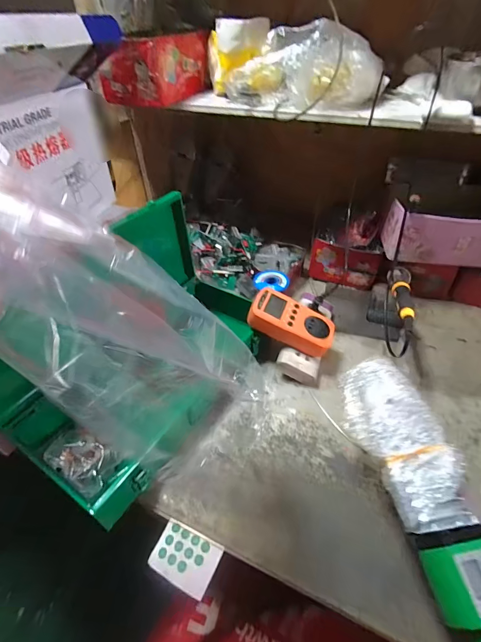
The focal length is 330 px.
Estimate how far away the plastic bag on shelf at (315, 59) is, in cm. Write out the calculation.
Endpoints: (225, 92), (387, 80)
True size ≈ 23.8 cm
Size in pixels = √((387 - 225)² + (92 - 80)²) = 162 px
Depth = focal length × true size / size in pixels = 330 × 23.8 / 162 = 48.5 cm
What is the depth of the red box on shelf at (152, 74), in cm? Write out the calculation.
Endpoints: (97, 76), (207, 65)
True size ≈ 19.6 cm
Size in pixels = √((207 - 97)² + (76 - 65)²) = 111 px
Depth = focal length × true size / size in pixels = 330 × 19.6 / 111 = 58.3 cm
